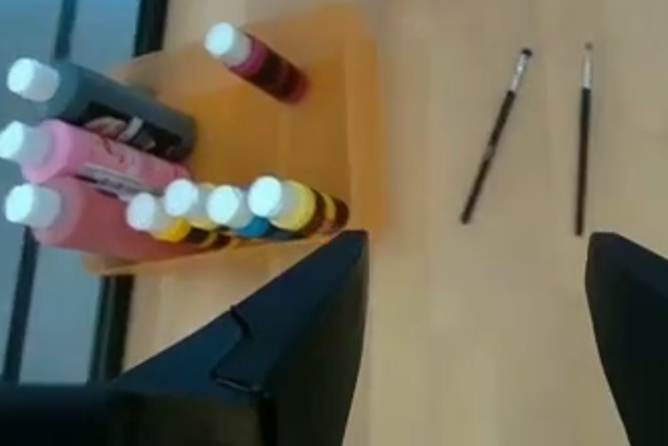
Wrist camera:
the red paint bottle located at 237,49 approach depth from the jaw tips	38.7 centimeters.
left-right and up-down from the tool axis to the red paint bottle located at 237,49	Left: 14.5 centimeters, then down: 4.4 centimeters.
